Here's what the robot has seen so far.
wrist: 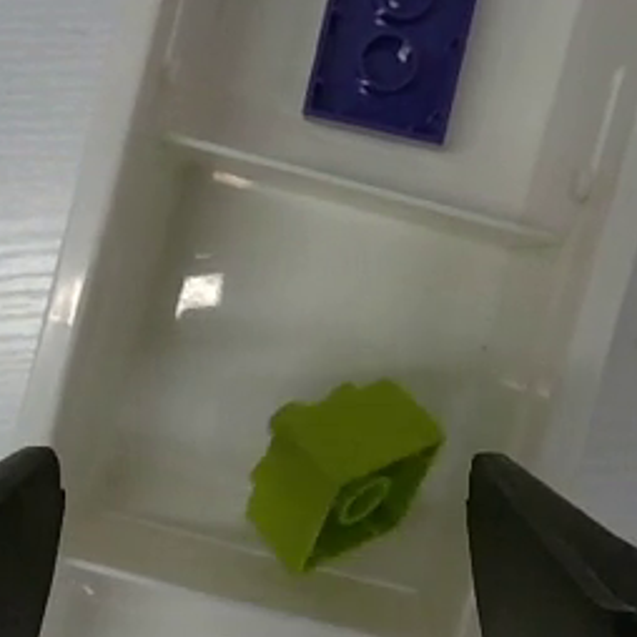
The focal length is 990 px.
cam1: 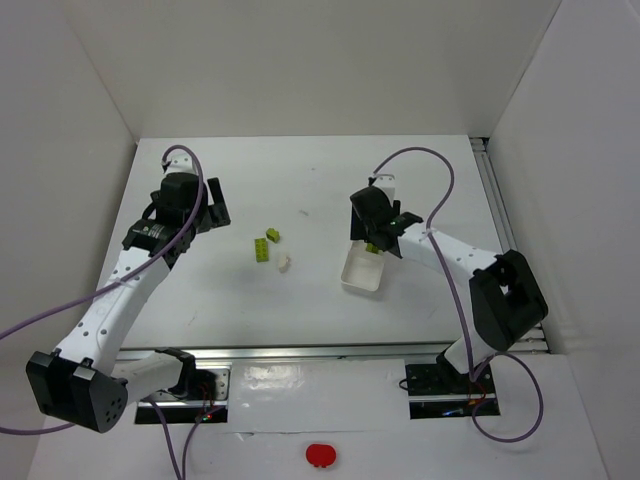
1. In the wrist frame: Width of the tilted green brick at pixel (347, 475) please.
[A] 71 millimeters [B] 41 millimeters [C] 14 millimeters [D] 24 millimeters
B
